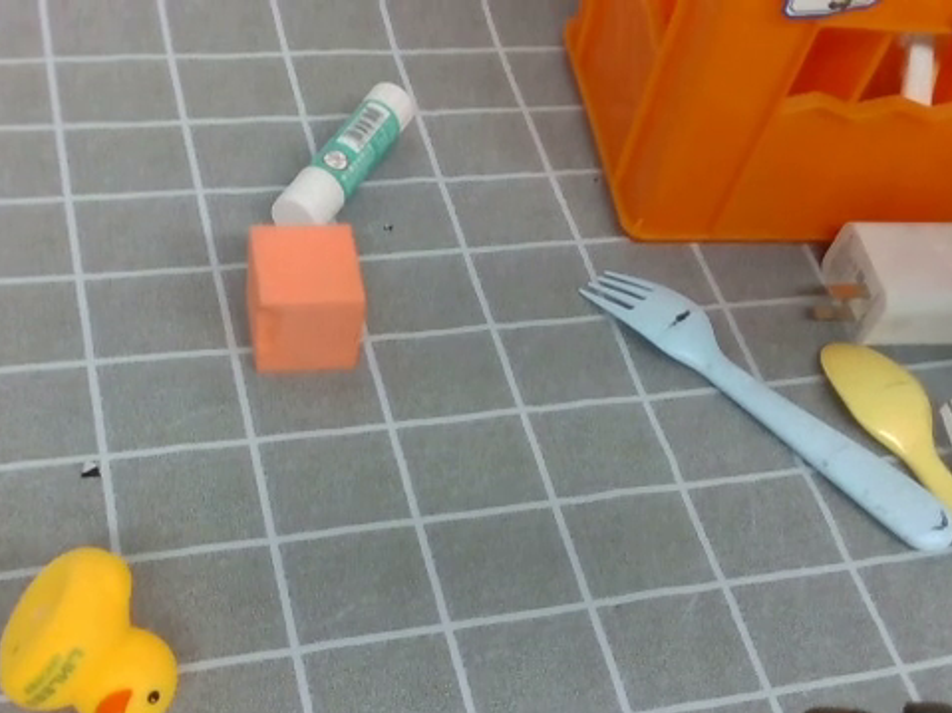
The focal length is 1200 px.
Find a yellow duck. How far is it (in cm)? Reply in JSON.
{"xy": [72, 650], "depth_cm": 32.0}
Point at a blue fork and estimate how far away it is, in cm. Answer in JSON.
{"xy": [650, 308], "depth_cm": 46.4}
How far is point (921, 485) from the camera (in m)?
0.438
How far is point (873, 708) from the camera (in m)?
0.393
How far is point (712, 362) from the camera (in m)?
0.457
